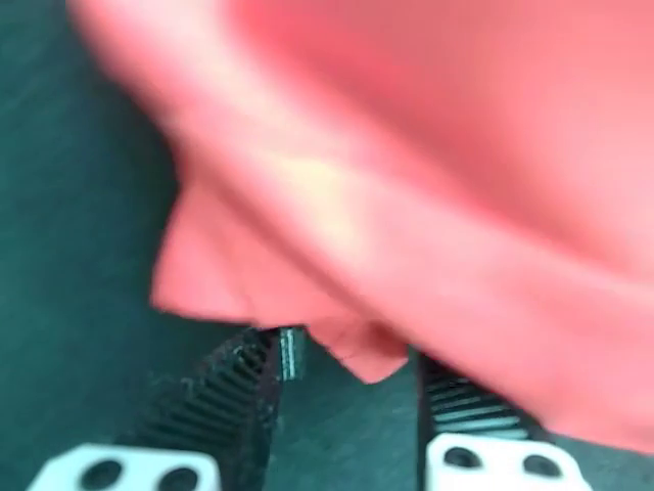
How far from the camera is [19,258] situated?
0.130 metres

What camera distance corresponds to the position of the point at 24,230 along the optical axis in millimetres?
126

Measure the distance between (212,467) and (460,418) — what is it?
4.5cm

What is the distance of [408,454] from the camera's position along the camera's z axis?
0.155 m

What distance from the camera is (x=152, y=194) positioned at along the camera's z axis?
118 mm

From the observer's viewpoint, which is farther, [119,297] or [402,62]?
[119,297]

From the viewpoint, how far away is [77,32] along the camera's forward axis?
0.333 feet

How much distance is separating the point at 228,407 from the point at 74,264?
0.229 ft

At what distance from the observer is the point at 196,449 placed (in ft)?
0.258

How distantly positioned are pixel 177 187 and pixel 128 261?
2.8cm

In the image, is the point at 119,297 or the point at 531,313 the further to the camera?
the point at 119,297

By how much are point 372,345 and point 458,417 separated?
0.032m

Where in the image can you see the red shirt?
[429,185]

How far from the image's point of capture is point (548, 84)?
0.095 metres

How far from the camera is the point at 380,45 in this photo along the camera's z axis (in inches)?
3.75

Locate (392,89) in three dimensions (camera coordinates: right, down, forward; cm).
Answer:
(1.5, -3.1, 9.7)

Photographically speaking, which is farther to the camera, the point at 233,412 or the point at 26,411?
the point at 26,411

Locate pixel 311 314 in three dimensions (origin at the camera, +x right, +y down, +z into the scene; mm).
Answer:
(-3, 18, 113)
